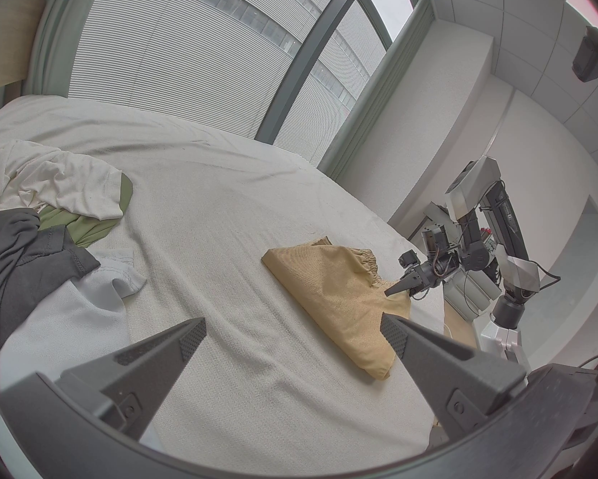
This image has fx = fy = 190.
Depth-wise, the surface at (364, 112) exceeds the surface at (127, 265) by 55.7 in.
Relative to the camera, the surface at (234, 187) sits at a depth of 17.6 in.
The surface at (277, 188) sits 23.6 in from the camera.
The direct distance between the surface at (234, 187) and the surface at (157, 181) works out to 7.4 in.
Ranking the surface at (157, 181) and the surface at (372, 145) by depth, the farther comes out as the surface at (372, 145).
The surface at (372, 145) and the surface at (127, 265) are 87.8 in apart.
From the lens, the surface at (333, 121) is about 63.0 in away.
